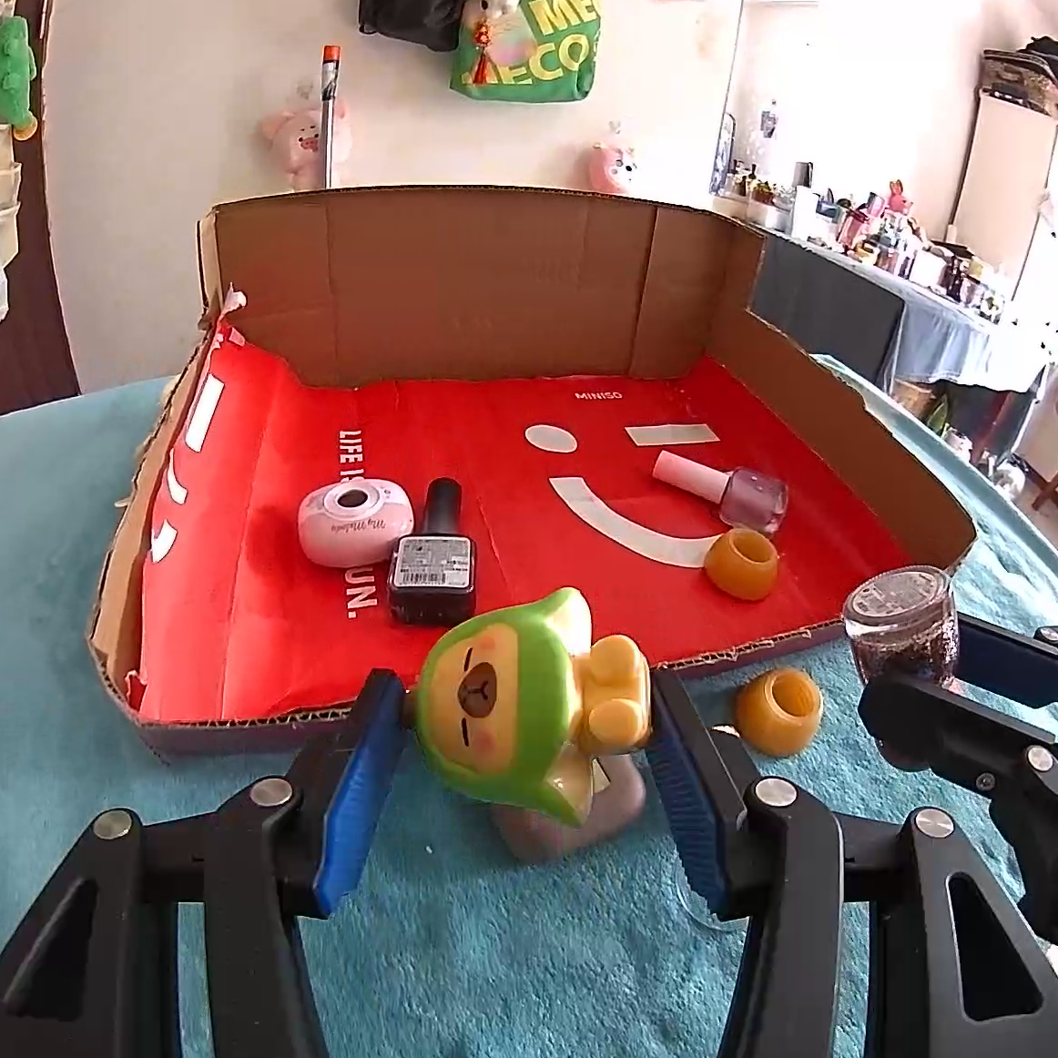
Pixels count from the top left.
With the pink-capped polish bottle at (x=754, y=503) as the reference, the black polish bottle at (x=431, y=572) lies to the left in the picture.
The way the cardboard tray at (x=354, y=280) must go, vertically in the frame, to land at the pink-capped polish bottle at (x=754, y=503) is down.
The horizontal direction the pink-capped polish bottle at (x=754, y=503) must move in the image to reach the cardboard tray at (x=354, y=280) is left.
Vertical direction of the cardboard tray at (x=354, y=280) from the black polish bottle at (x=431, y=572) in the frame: up
